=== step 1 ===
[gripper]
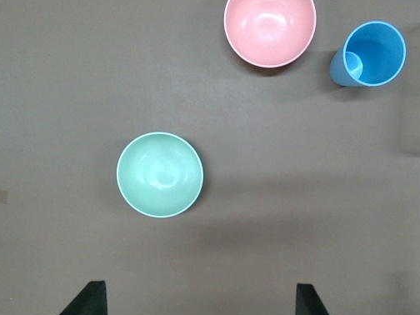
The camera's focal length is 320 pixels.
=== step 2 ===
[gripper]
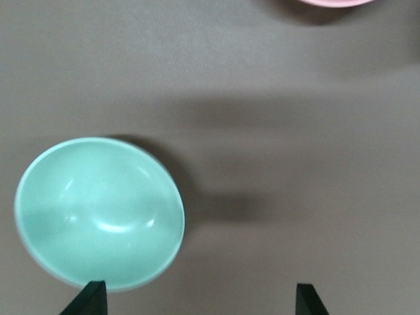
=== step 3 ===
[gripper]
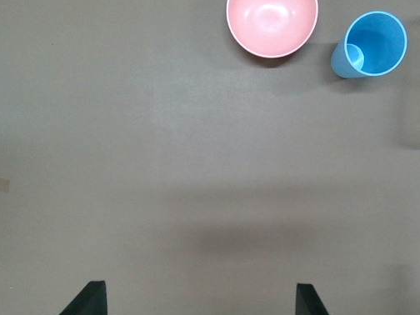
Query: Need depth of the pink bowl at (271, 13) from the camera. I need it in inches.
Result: 20.3 inches
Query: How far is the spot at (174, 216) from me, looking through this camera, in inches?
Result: 22.3 inches
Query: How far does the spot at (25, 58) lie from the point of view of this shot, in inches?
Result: 22.2 inches
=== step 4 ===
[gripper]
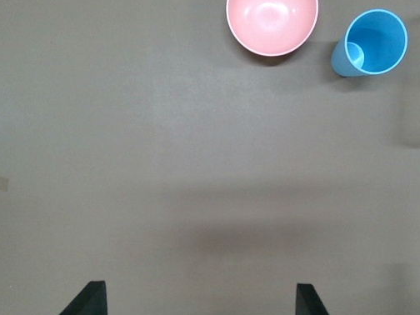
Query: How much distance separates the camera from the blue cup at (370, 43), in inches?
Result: 19.5 inches
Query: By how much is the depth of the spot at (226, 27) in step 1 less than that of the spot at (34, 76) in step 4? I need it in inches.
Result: 3.0 inches
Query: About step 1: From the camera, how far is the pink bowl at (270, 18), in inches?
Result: 20.1 inches
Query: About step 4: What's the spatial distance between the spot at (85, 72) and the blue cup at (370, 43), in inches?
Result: 18.2 inches
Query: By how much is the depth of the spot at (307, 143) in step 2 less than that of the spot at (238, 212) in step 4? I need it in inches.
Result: 10.3 inches
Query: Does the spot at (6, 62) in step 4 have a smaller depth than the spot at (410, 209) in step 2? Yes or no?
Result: no
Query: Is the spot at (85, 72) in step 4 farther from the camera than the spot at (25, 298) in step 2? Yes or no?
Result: yes
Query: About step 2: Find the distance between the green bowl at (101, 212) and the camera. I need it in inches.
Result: 12.3 inches
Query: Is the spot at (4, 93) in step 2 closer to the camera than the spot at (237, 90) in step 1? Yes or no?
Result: yes
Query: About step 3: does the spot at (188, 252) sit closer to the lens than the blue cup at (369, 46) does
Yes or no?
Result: no
